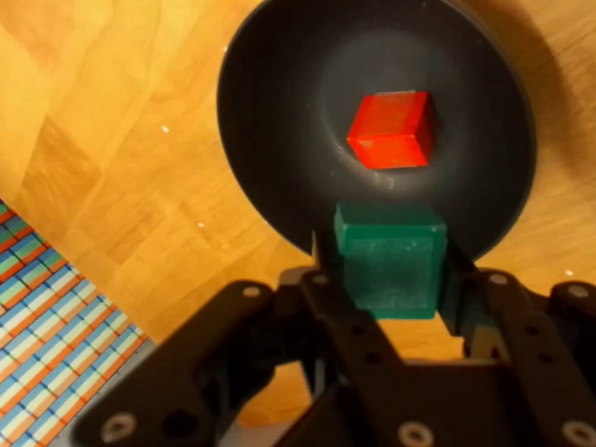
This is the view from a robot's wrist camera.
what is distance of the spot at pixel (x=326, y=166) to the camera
Roughly 0.314 m.

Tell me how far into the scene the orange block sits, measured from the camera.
Roughly 0.252 m.

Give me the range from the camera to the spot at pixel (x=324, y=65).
Roughly 0.280 m.

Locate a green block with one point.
(x=394, y=274)

